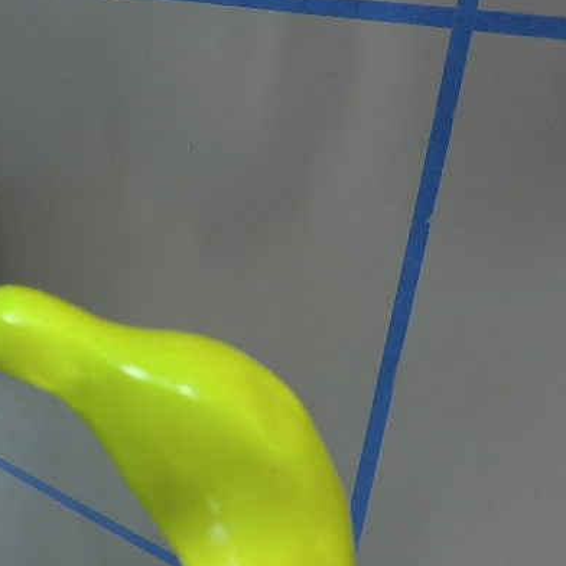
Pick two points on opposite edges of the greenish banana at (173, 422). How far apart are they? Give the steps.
Physical span ≈ 4.3 cm
Edge pixels: (123, 474), (241, 353)
Span in pixels = √((241 − 123)² + (474 − 353)²) = 169 px
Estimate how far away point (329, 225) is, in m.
0.388
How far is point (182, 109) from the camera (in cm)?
42.5
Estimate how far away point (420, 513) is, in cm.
39.0
